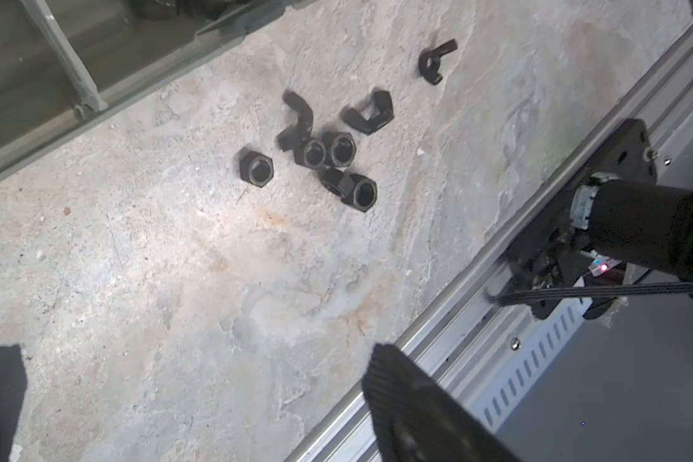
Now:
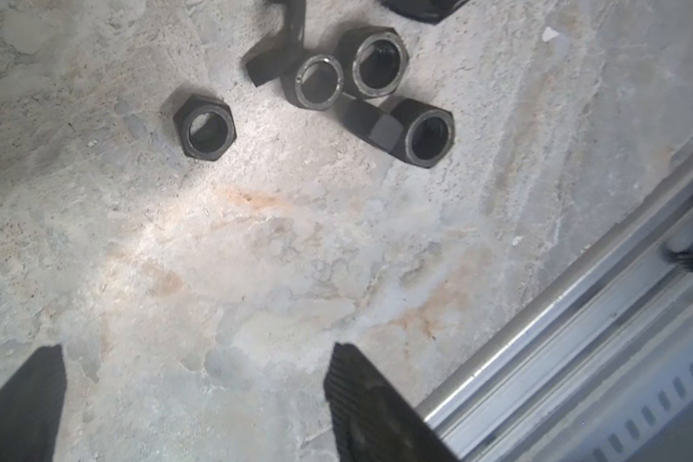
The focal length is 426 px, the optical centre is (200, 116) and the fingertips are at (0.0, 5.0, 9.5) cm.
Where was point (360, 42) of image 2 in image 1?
[335, 137]
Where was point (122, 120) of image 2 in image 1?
[214, 159]
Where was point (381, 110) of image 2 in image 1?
[344, 173]
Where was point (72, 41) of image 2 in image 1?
[199, 112]
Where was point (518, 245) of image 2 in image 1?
[409, 276]
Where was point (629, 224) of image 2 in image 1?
[467, 273]
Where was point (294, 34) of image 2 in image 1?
[305, 127]
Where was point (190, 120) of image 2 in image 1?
[252, 162]
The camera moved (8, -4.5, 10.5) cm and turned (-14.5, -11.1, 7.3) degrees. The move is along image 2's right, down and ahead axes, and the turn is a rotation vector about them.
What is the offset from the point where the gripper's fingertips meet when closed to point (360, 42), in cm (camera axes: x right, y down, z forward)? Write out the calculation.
Match in image 1: (335, 137)
Lens distortion: small
Without the rotation = (335, 137) rotated by (14.5, 11.1, -7.3) degrees = (433, 0)
Shift in x = 433 - 360 = 73 px
Pixels from centre = 433 - 200 = 233 px
Depth = (focal length · move right - pixels from centre · move ahead) / shift = (426 · 8 - 233 · 10.5) / 73 = (3408 - 2446.5) / 73 = 961.5 / 73 = 13.2 cm
Right of the camera = (x - centre x) · depth / focal length = (360 - 200) · 13.2 / 426 = 5.0 cm
Down from the camera = (y - centre y) · depth / focal length = (42 - 116) · 13.2 / 426 = -2.3 cm
From the fingertips = (right, down, depth) - fingertips = (5.0, -2.3, 13.2) - (0.0, 5.0, 9.5) = (5.0, -7.3, 3.7) cm
Between the fingers? no
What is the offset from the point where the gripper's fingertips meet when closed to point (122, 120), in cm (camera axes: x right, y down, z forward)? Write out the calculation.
Match in image 1: (214, 159)
Lens distortion: small
Without the rotation = (214, 159) rotated by (14.5, 11.1, -7.3) degrees = (297, 43)
Shift in x = 297 - 122 = 175 px
Pixels from centre = 297 - 200 = 97 px
Depth = (focal length · move right - pixels from centre · move ahead) / shift = (426 · 8 - 97 · 10.5) / 175 = (3408 - 1018.5) / 175 = 2389.5 / 175 = 13.7 cm
Right of the camera = (x - centre x) · depth / focal length = (122 - 200) · 13.7 / 426 = -2.5 cm
Down from the camera = (y - centre y) · depth / focal length = (120 - 116) · 13.7 / 426 = 0.1 cm
From the fingertips = (right, down, depth) - fingertips = (-2.5, 0.1, 13.7) - (0.0, 5.0, 9.5) = (-2.5, -4.9, 4.2) cm
Between the fingers? no
